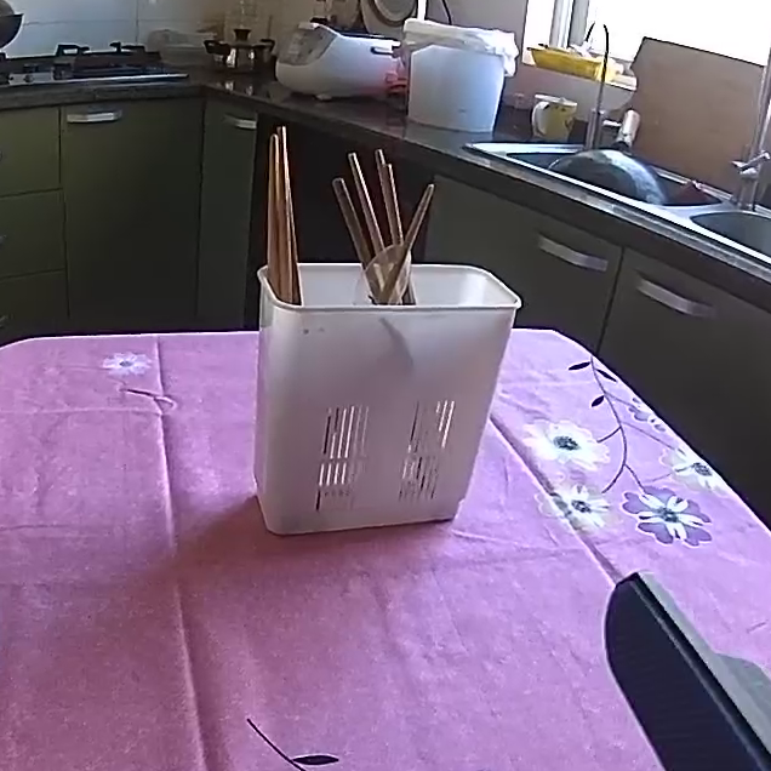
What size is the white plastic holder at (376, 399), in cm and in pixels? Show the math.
True size ≈ 14.1 cm
Edges: (258, 398), (492, 401)
Size in pixels = sqrt((492 - 258)^2 + (401 - 398)^2) = 234 px
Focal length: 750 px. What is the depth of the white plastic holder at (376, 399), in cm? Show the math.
Distance = focal length * true size / size in pixels = 750 * 14.1 / 234 = 45.2 cm
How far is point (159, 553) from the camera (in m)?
0.44
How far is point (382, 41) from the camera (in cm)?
162.0
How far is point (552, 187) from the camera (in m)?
1.07
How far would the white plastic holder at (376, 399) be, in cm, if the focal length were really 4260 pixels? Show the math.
Distance = focal length * true size / size in pixels = 4260 * 14.1 / 234 = 256.7 cm
